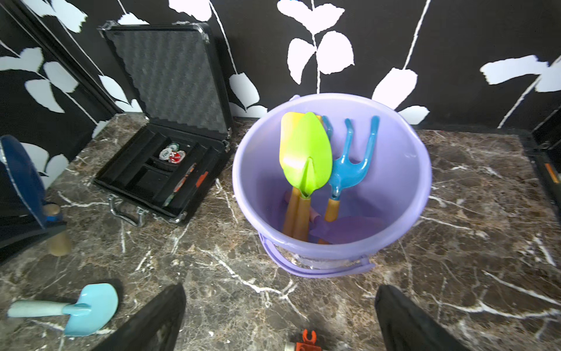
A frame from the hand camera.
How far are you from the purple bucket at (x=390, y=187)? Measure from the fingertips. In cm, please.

My estimate: 22.4 centimeters.

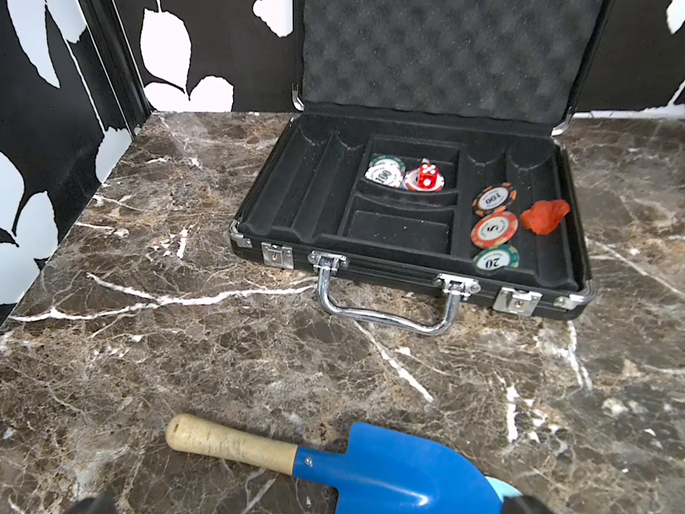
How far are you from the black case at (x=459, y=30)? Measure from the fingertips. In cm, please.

My estimate: 44.8 centimeters.

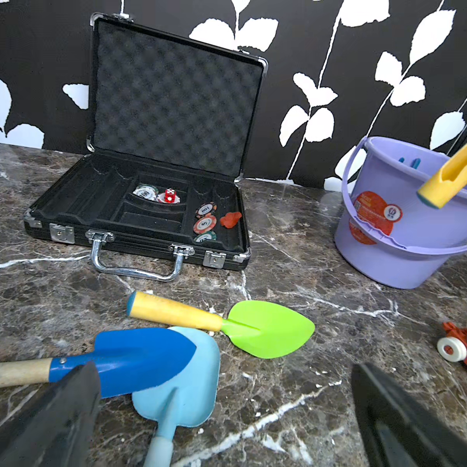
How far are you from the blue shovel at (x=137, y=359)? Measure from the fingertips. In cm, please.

My estimate: 17.5 centimeters.

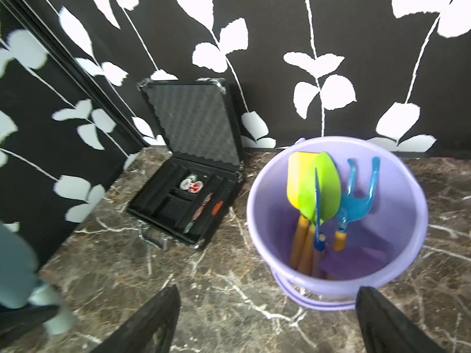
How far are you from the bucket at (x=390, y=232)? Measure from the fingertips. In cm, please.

My estimate: 26.0 centimeters.

